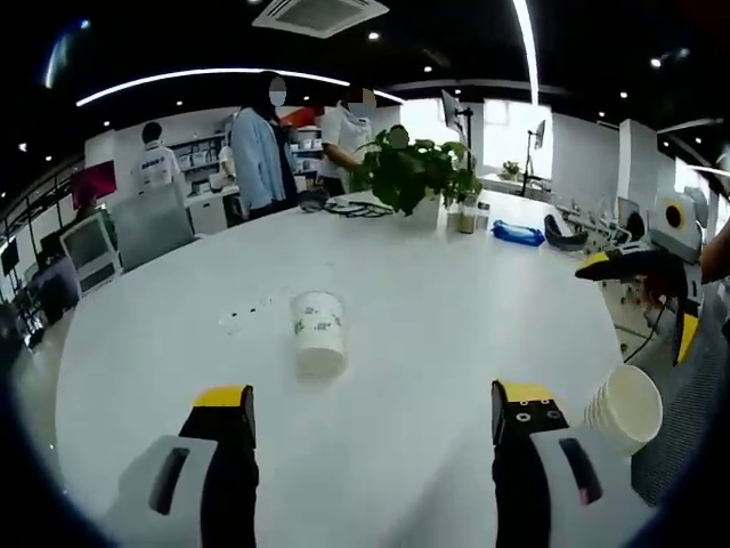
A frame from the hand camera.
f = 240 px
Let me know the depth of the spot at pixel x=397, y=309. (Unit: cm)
37.1 cm
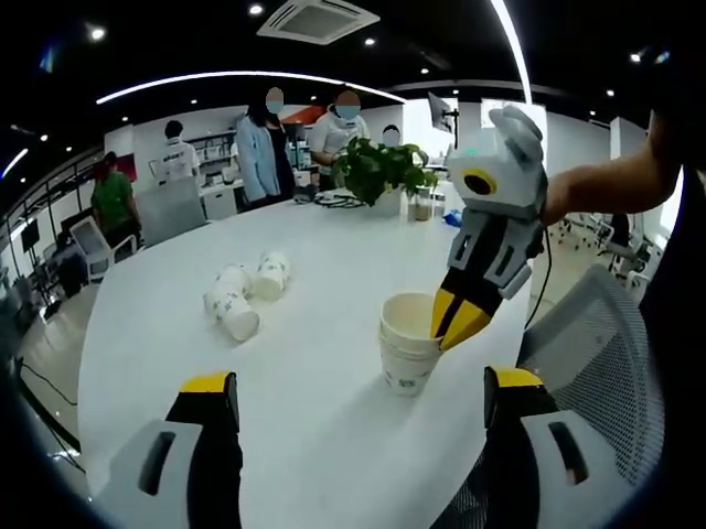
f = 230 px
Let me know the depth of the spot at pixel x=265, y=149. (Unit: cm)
131.9 cm
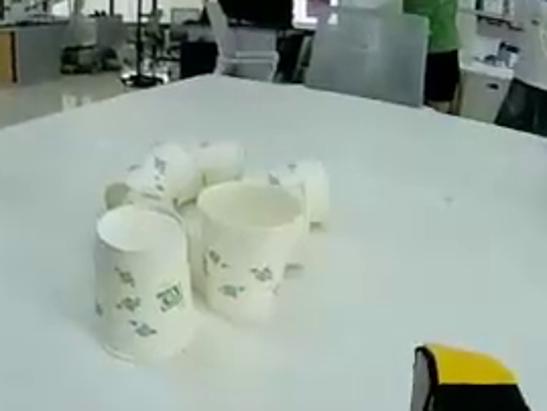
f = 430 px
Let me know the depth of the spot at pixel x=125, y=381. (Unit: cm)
24.2 cm
